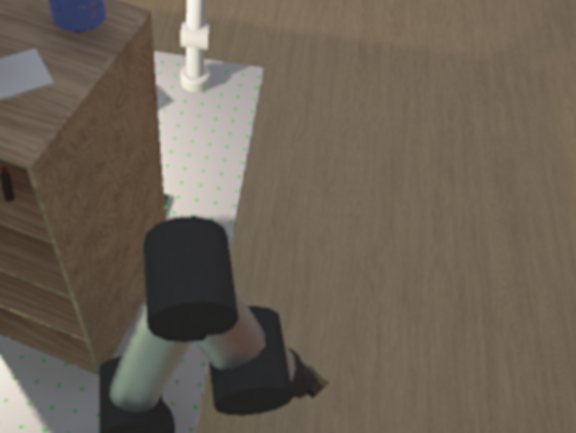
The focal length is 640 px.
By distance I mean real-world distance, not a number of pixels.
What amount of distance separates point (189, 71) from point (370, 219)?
985 millimetres

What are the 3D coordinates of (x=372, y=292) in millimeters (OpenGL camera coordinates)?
(280, -253, -2157)

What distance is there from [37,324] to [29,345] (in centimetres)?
4.4

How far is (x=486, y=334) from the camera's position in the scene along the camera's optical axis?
2116mm

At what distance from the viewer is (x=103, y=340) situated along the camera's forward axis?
43.85 inches

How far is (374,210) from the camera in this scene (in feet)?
7.740

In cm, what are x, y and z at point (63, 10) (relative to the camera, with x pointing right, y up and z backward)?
(-27.4, 25.1, -78.0)

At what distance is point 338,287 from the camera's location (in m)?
2.152

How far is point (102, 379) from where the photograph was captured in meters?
0.964

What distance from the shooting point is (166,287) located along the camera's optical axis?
65.3cm

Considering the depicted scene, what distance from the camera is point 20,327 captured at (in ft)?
3.937

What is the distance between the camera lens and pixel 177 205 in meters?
1.418

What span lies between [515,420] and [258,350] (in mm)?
1474
